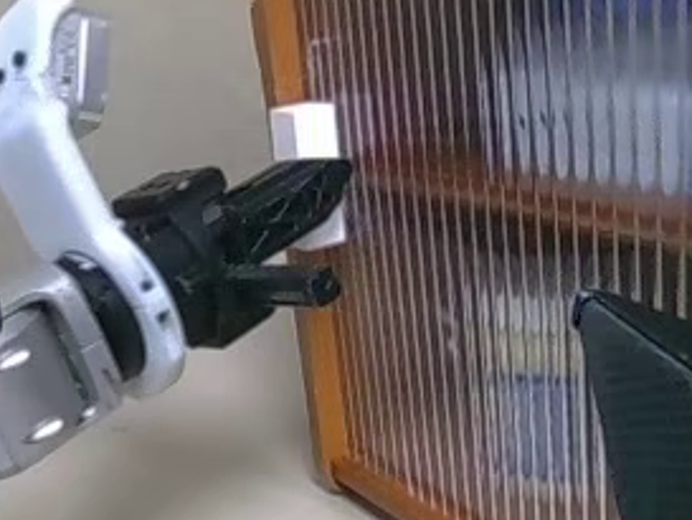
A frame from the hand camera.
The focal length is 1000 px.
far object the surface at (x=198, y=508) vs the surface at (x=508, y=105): the surface at (x=198, y=508)
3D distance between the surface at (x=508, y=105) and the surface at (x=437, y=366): 11 cm
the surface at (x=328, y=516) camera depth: 45 cm
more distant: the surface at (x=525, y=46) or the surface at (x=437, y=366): the surface at (x=437, y=366)
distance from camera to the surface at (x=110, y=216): 30 cm
